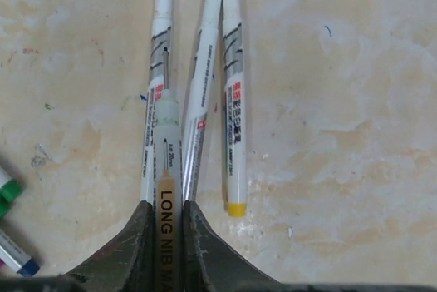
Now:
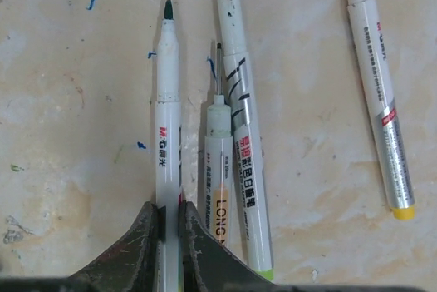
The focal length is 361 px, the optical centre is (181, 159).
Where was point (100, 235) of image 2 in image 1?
[104, 169]
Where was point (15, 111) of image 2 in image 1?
[54, 64]
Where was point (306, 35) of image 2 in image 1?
[277, 22]
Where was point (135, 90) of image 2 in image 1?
[141, 55]
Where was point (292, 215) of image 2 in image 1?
[267, 171]
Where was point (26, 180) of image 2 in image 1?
[54, 116]
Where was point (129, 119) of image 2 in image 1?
[135, 76]
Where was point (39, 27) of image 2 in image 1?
[78, 6]
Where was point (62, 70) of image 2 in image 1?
[90, 36]
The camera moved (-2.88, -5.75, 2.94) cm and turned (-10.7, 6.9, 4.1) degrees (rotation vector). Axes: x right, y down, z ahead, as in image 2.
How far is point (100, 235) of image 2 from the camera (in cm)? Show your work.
In image 1: (104, 169)
Lens distortion: small
With the camera's turn undone = (104, 169) rotated by (10.7, -6.9, -4.1) degrees = (54, 108)
Shift in y = 108 - 235 = -127 px
Pixels from centre = 108 - 159 = -51 px
Depth = (focal length * move down - pixels from centre * move ahead) / shift = (361 * (-5.75) - (-51) * 2.94) / (-127) = (-2075.75 - (-149.94)) / (-127) = -1925.81 / (-127) = 15.2 cm
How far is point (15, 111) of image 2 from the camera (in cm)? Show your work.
In image 1: (54, 64)
Lens distortion: small
With the camera's turn undone = (54, 64) rotated by (10.7, -6.9, -4.1) degrees = (-19, -8)
Shift in y = -8 - 111 = -119 px
Pixels from centre = -8 - 159 = -167 px
Depth = (focal length * move down - pixels from centre * move ahead) / shift = (361 * (-5.75) - (-167) * 2.94) / (-119) = (-2075.75 - (-490.98)) / (-119) = -1584.77 / (-119) = 13.3 cm
